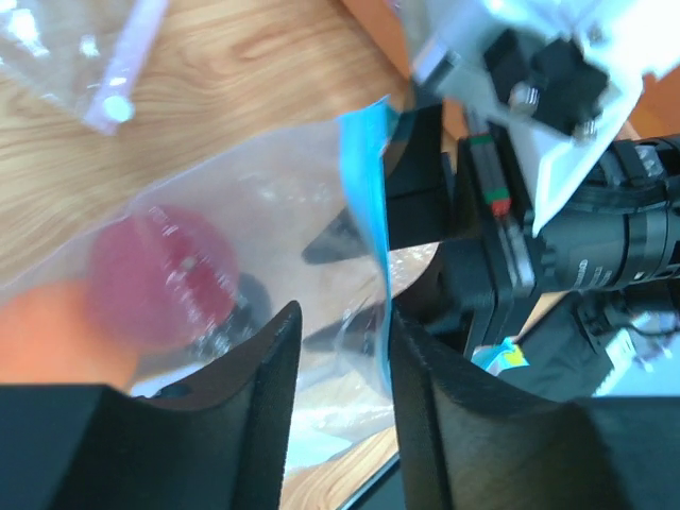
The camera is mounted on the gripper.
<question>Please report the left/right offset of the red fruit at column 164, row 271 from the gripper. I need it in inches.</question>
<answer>5.0 inches to the left</answer>
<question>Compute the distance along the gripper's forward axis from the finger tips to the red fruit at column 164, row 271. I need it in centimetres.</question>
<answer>9.8 centimetres</answer>
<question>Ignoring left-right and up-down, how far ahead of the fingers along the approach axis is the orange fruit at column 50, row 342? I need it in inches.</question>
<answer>1.8 inches</answer>
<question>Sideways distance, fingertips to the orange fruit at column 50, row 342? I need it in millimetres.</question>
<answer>186 millimetres to the left</answer>
